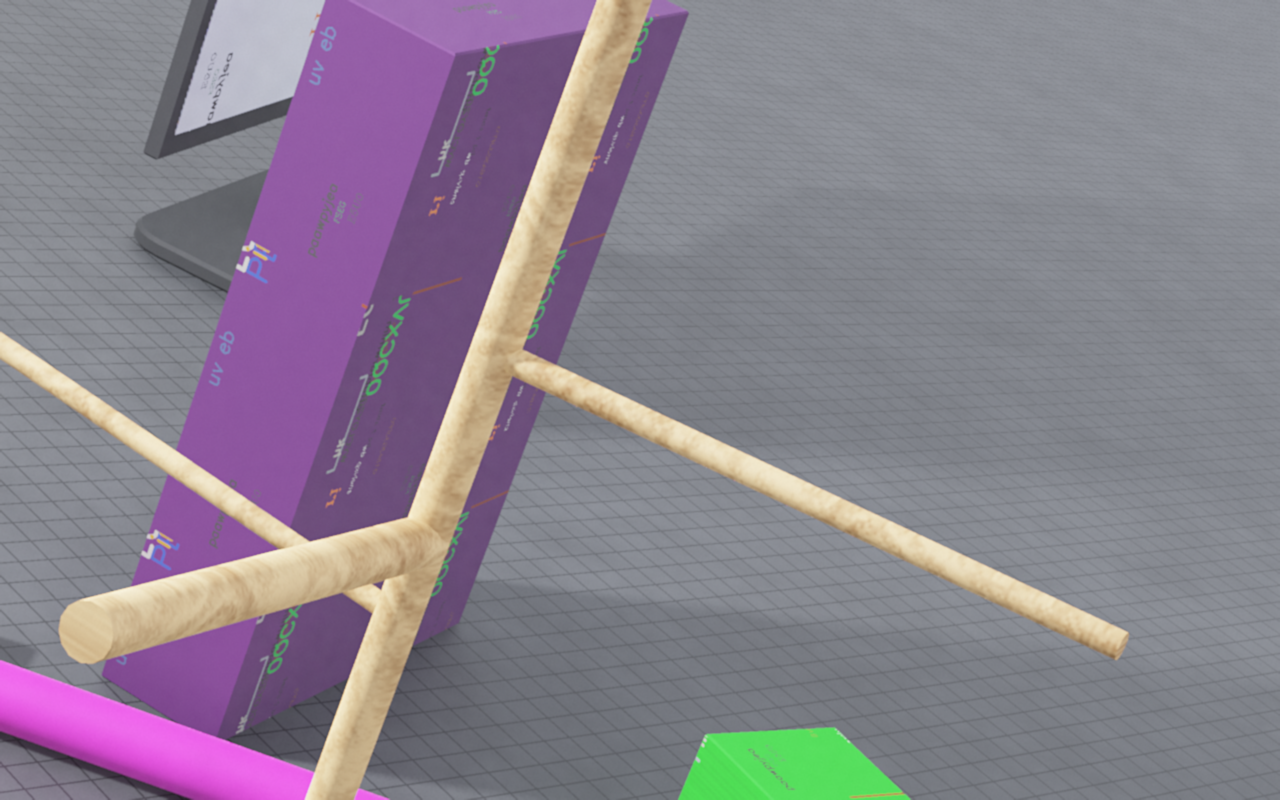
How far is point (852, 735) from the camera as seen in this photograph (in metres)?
1.448

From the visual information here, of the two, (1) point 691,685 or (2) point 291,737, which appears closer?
(2) point 291,737

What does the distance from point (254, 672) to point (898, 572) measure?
1.609ft

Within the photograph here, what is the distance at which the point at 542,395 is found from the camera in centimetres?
136.5

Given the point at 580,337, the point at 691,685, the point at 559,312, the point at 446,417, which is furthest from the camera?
the point at 580,337

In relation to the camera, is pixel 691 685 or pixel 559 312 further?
pixel 691 685

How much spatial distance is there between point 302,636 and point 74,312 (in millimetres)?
365

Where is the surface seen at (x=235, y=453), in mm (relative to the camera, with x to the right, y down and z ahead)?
(-155, 20, 1208)

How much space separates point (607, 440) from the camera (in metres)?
1.660

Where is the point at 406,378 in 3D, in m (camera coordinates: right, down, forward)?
(-0.091, -0.008, 1.231)

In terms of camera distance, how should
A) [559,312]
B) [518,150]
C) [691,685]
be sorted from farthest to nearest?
1. [691,685]
2. [559,312]
3. [518,150]

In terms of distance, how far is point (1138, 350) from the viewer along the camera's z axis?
2.126m

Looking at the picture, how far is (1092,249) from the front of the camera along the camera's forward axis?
7.567 ft

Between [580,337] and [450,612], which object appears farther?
[580,337]

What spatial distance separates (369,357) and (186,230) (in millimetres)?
524

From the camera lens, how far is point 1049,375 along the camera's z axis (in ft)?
6.603

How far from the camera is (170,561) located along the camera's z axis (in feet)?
4.041

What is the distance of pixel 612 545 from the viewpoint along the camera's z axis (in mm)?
1543

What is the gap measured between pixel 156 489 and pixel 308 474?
0.248m

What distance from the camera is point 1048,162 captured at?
8.150ft

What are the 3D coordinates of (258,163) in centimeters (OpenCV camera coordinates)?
(-22.4, -13.9, 185.3)

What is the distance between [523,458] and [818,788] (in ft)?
1.403

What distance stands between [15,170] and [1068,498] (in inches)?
24.57
